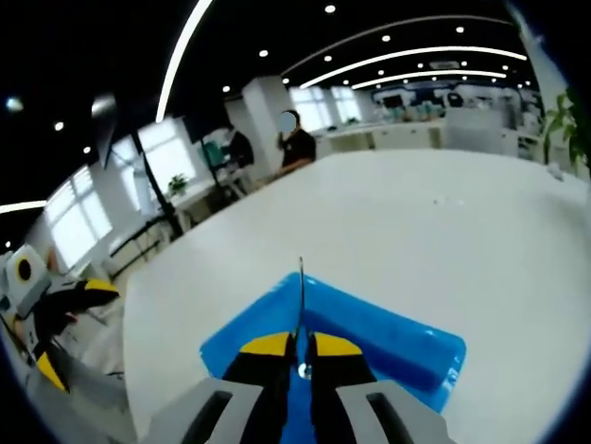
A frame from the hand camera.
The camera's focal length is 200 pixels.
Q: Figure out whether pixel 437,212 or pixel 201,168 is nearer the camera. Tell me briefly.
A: Pixel 437,212 sits closer.
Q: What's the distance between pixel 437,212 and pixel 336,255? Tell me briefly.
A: It's about 0.20 metres.
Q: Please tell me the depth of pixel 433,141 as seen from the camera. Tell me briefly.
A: 1.90 metres or so.
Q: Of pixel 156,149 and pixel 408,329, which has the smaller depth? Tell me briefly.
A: Pixel 408,329, I think.
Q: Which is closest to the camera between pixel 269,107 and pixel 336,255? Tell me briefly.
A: That would be pixel 336,255.
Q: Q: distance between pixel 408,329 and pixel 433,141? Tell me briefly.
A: I'd say 2.65 metres.
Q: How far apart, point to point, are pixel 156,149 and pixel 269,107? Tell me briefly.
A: Around 2.26 metres.
